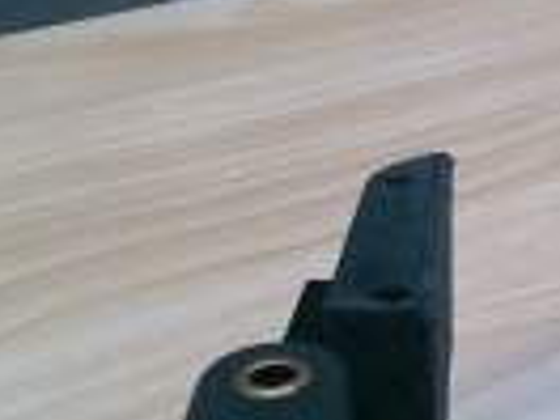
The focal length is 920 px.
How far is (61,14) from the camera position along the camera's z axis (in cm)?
141.3

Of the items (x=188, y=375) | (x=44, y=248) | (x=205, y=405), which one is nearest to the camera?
(x=205, y=405)

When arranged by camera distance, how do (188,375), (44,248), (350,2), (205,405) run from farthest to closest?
1. (350,2)
2. (44,248)
3. (188,375)
4. (205,405)

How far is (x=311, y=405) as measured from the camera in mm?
67

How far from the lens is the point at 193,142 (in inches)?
11.62

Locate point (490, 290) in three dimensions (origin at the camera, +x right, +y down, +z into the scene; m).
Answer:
(0.058, 0.022, 0.248)

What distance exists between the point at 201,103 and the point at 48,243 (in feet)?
0.223

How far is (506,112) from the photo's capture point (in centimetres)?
29.7

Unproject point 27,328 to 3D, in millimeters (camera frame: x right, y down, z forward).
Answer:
(-62, 30, 251)

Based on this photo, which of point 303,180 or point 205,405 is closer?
point 205,405

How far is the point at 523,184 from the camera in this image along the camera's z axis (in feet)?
0.899

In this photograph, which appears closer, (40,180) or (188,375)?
(188,375)

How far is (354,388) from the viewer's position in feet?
0.246

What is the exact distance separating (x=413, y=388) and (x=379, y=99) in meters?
0.236

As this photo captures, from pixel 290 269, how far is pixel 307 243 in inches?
0.40

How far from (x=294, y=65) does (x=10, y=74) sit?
91mm

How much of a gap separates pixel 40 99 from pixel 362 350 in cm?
25.6

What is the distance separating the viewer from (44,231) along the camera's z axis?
274 mm

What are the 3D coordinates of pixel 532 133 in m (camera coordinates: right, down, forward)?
(0.082, -0.025, 0.290)

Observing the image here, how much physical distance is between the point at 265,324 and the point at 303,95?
3.63 inches

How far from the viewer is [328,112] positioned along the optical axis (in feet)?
0.988

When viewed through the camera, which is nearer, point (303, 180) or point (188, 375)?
point (188, 375)

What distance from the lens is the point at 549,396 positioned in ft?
0.736
